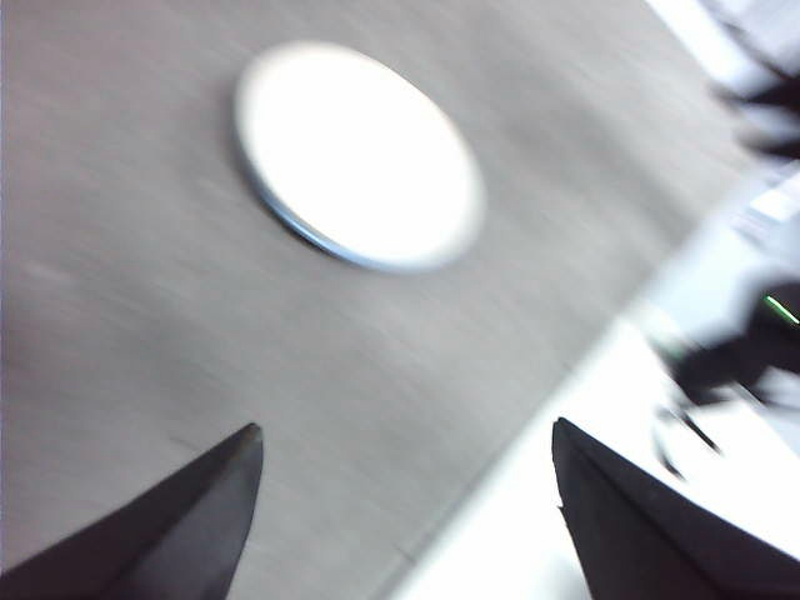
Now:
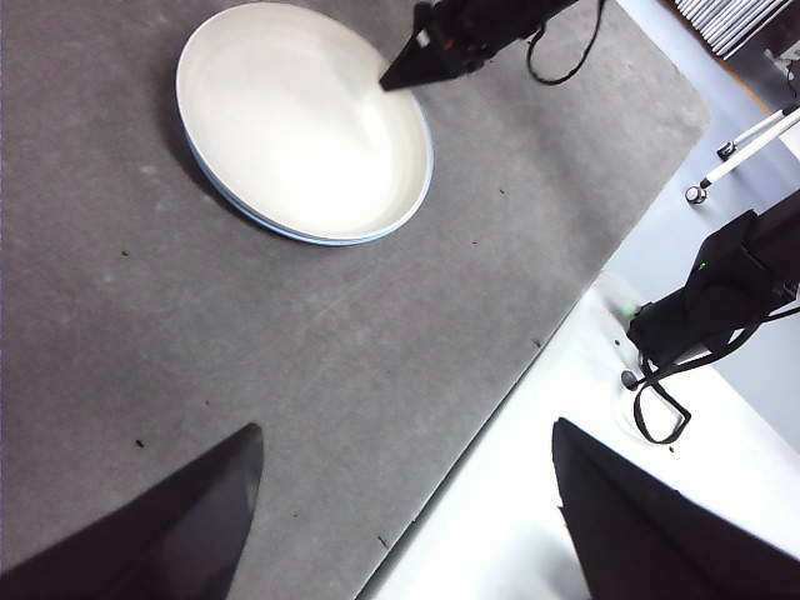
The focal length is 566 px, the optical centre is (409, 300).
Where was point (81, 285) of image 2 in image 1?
[139, 285]
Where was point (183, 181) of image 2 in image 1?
[237, 193]
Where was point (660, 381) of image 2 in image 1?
[689, 413]
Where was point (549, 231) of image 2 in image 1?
[587, 259]
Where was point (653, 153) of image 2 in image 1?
[700, 185]
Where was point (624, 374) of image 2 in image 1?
[656, 405]
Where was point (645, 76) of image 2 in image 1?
[698, 108]
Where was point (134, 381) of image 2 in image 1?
[179, 378]
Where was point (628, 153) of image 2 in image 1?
[674, 184]
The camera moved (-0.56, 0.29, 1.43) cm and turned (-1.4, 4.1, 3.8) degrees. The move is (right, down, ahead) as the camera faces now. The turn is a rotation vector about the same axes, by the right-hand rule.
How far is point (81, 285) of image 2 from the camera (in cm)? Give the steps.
Match in image 1: (139, 285)
Lens distortion: small
With the camera's turn undone = (139, 285) rotated by (1.4, -4.1, -3.8) degrees = (86, 290)
Disparity in x = 86 - 81 = 5 px, too small to triangulate
Depth by eye ~ 34.4 cm
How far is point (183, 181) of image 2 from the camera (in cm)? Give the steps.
Match in image 1: (237, 193)
Lens distortion: small
With the camera's turn undone = (237, 193) rotated by (1.4, -4.1, -3.8) degrees = (183, 189)
Disparity in y = 189 - 181 = 8 px, too small to triangulate
Depth by eye ~ 40.7 cm
